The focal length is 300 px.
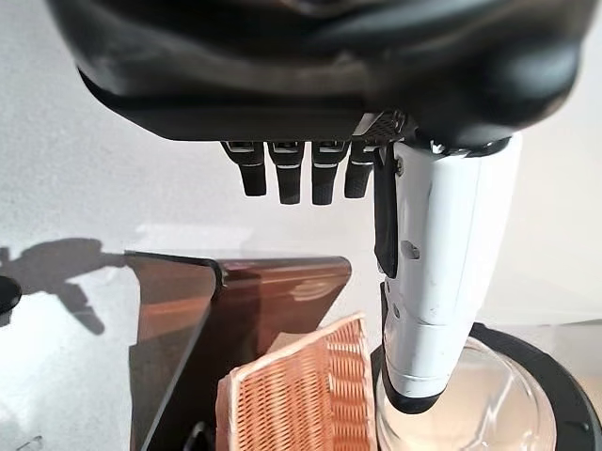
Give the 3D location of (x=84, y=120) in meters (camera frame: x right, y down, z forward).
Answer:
(-0.438, -0.196, 0.592)

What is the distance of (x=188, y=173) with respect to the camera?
2.392 ft

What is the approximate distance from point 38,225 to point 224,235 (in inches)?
14.00

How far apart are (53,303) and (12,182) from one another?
216 mm

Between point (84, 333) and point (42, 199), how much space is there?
24.9 cm

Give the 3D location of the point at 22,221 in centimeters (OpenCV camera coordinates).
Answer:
(-48.6, 0.0, 51.3)

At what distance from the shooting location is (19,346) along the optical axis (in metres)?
0.491

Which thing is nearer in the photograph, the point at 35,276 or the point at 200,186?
the point at 35,276

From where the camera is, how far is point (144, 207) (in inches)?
25.60

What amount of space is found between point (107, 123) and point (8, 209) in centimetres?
23.3

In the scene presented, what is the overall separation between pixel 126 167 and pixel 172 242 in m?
0.183

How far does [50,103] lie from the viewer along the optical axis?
559 millimetres

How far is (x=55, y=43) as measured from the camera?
1.886 ft

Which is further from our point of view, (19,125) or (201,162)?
(201,162)

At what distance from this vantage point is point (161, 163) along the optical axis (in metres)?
0.686

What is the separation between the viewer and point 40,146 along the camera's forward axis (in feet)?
1.781

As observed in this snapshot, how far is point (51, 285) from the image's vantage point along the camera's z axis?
52.9 cm

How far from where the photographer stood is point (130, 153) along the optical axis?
0.643 metres

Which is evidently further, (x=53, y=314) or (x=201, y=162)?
(x=201, y=162)

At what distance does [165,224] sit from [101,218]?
120 millimetres

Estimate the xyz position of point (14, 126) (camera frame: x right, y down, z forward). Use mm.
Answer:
(-508, -164, 521)
